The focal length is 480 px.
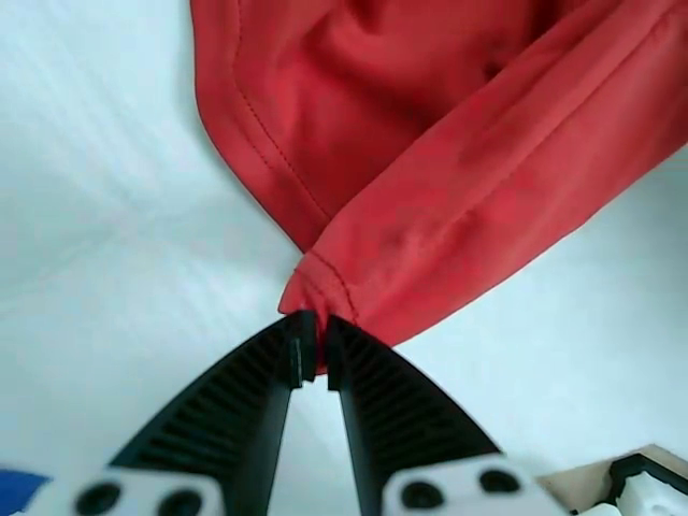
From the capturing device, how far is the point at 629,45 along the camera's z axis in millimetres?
154

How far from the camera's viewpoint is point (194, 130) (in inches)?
7.05

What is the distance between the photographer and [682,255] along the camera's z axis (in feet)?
0.649

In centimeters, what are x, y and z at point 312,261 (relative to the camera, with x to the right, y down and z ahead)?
(-1.1, 0.1, 16.2)

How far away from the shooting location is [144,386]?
0.223m

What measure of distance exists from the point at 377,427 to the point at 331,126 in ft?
0.390

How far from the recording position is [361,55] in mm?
166

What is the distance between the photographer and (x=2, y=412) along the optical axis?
9.08 inches

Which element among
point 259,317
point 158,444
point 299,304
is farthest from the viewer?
point 259,317

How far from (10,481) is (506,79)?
296 mm

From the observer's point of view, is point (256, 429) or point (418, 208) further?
point (418, 208)

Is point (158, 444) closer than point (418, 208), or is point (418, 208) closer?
point (158, 444)

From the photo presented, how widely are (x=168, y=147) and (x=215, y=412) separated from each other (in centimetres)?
12.0

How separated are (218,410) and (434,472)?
0.043 m

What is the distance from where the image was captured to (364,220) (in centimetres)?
16.7

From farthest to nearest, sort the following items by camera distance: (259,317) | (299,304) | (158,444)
(259,317), (299,304), (158,444)

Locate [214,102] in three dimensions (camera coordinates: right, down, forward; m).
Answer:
(-0.046, -0.055, 0.173)

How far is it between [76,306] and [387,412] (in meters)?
0.166

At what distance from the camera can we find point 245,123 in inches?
6.88

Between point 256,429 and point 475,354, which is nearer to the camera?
point 256,429

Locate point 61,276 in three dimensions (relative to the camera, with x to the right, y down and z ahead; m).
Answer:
(-0.117, 0.007, 0.202)

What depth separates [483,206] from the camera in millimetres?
171

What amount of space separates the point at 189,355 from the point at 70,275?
5.9 cm
